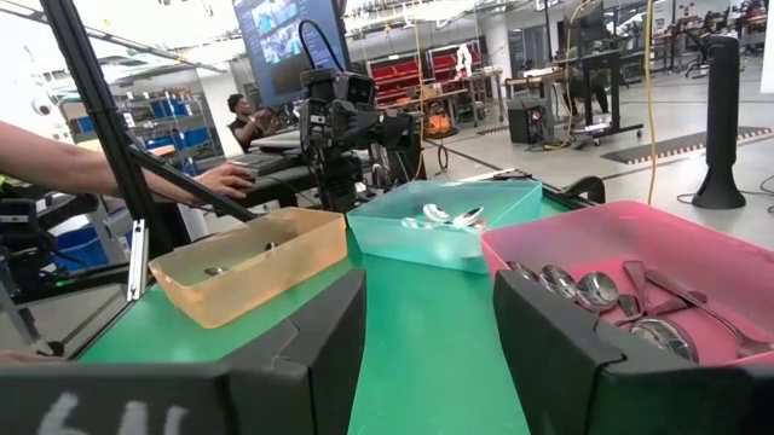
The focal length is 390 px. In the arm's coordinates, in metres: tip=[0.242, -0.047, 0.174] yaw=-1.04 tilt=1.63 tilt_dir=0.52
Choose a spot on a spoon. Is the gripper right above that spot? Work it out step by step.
Spoon: pixel (598, 289)
Going straight down, the gripper lands: below the image
Error right in the image ≈ 0.160 m
Error up in the image ≈ 0.240 m
Image right, in the arm's axes = (cos(yaw), sin(yaw)) = (cos(-1.04), sin(-1.04)) = (0.506, -0.862)
Image up, in the arm's axes = (-sin(yaw), cos(yaw)) = (0.862, 0.506)
Move = error right × image right + error up × image up = 0.160 × (0.506, -0.862) + 0.240 × (0.862, 0.506) = (0.288, -0.016) m
Target = tip + move = (0.242, -0.047) + (0.288, -0.016) = (0.530, -0.063) m
Distance to move = √(0.288² + (-0.016)²) = 0.288 m
Lined up (within 0.02 m)? 0.288 ≥ 0.02, so no
